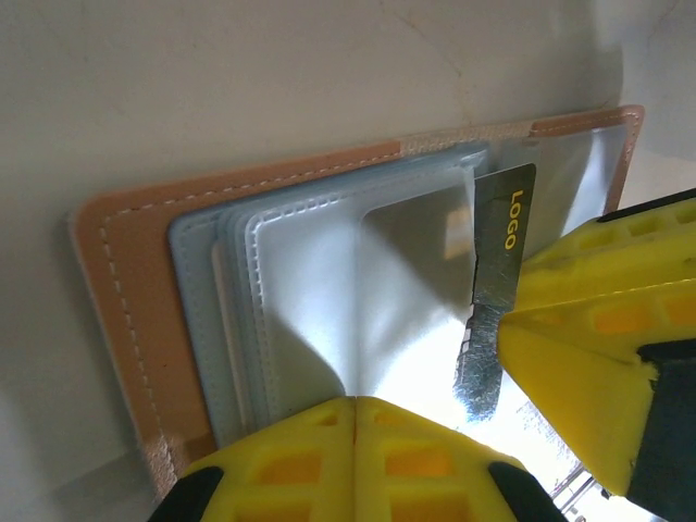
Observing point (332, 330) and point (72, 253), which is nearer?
point (72, 253)

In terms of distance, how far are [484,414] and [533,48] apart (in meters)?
0.106

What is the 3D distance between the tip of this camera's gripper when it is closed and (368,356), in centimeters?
1.5

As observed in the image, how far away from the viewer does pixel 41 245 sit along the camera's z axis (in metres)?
0.059

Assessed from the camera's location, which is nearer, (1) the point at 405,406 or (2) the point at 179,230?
(2) the point at 179,230

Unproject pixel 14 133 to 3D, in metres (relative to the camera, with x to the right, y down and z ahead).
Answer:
(-0.042, -0.016, 0.053)

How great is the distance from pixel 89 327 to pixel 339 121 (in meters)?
0.055

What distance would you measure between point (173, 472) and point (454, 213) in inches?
3.01

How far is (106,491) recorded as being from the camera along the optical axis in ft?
0.258

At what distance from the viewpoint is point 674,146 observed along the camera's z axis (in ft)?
0.568

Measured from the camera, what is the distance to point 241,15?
0.207ft

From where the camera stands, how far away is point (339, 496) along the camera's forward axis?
0.057 metres

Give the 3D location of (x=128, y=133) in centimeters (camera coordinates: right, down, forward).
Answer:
(-3.1, -1.8, 6.0)

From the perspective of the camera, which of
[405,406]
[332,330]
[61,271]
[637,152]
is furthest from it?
[637,152]

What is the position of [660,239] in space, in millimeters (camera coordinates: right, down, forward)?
(77, -5, 104)

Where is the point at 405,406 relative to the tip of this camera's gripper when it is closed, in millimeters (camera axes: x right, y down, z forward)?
(12, 1, 12)

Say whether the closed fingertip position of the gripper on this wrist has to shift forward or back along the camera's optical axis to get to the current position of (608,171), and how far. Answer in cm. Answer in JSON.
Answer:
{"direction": "forward", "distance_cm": 4.5}

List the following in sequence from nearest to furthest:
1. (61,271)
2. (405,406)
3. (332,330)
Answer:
1. (61,271)
2. (332,330)
3. (405,406)

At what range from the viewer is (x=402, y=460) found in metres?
0.072

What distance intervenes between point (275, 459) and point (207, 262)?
35mm

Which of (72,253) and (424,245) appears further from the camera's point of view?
(424,245)

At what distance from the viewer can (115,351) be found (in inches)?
2.66

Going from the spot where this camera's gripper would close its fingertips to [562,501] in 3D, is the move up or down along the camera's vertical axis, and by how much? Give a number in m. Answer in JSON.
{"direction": "down", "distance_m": 0.110}

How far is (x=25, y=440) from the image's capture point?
0.067m

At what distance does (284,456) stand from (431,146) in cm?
6.8

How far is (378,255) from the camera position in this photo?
0.082 meters

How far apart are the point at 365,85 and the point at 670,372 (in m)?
0.074
